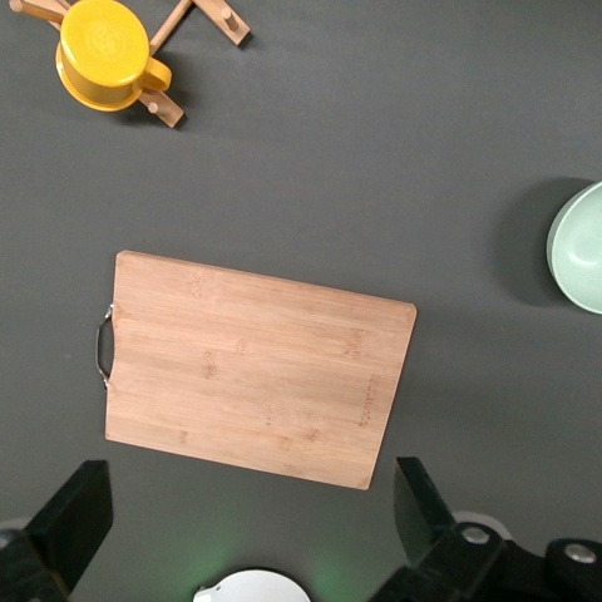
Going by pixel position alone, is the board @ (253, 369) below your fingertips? No.
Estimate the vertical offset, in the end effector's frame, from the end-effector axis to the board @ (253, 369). Move the gripper 4.4 centimetres down.
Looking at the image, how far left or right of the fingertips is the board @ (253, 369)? 2.5 centimetres to the left, more or less.
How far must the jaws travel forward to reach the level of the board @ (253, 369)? 38.8 centimetres more.
